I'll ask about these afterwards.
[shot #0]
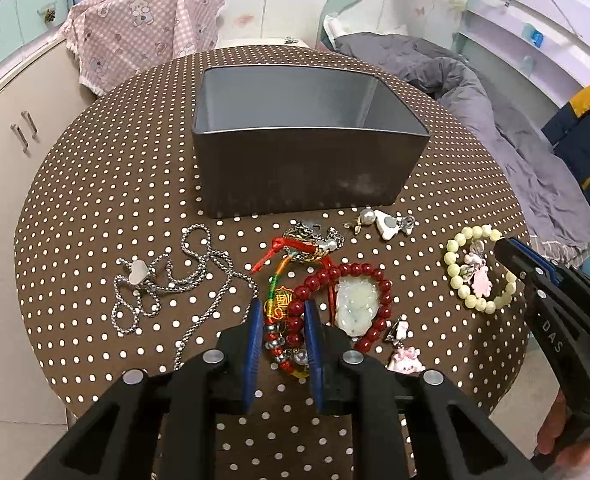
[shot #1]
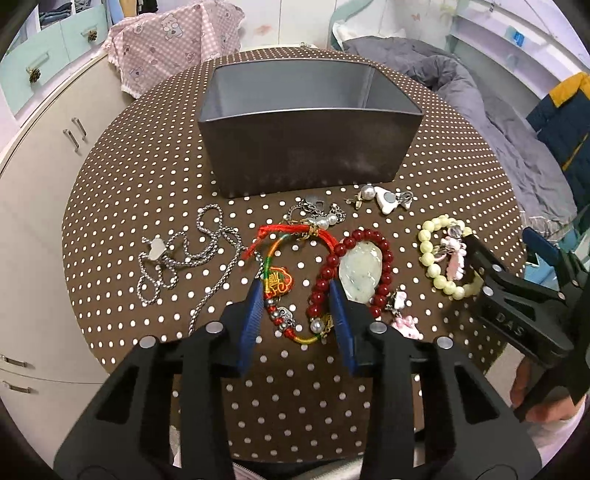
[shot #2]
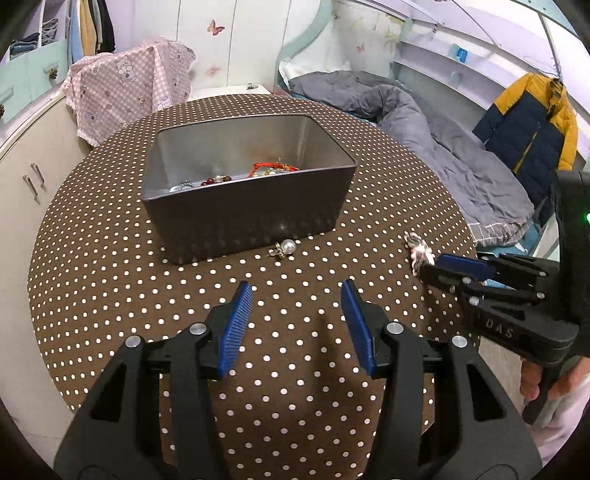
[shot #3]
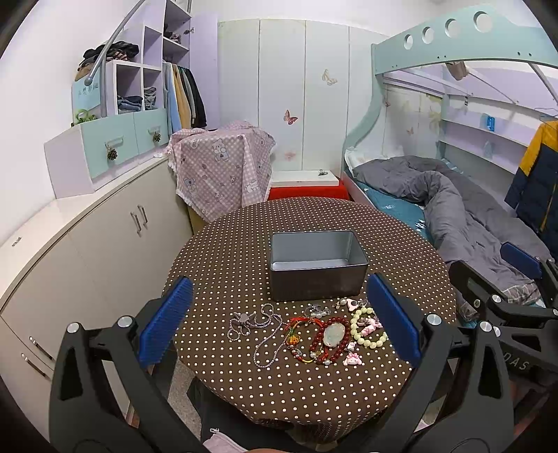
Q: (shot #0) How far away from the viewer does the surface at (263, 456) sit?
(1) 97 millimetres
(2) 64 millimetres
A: 1
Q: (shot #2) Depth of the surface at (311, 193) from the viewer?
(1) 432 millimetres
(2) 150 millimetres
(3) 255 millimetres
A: 2
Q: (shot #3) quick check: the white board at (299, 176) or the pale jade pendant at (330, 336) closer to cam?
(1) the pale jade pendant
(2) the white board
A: 1
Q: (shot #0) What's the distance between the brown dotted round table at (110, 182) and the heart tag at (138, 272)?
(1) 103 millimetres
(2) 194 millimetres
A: 1
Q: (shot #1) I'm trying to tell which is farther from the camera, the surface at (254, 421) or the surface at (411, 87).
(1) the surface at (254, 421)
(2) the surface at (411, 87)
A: 2
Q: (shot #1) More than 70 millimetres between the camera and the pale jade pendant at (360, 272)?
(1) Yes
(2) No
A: 1
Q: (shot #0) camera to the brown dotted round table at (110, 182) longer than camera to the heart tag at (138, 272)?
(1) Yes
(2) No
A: 1
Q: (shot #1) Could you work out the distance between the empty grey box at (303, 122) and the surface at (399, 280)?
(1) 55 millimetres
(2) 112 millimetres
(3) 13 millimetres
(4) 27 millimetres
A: 2
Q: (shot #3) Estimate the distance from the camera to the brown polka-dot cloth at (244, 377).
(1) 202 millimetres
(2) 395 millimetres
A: 1
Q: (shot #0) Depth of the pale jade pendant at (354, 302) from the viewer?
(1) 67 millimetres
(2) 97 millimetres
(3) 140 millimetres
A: 3
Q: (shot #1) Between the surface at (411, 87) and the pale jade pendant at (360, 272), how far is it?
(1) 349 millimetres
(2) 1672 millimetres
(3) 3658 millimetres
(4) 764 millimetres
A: 1
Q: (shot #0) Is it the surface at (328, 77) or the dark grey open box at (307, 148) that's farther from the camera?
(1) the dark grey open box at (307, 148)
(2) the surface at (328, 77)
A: 2
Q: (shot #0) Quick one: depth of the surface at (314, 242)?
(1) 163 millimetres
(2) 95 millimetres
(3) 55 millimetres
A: 1
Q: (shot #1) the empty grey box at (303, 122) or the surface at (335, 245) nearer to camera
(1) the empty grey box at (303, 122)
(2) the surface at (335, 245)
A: 1
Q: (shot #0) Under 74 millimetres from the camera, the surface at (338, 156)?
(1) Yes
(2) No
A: 2
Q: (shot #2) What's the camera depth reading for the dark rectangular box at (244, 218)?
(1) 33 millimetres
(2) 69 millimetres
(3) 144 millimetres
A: 3
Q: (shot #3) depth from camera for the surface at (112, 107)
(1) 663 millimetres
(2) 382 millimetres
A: 1
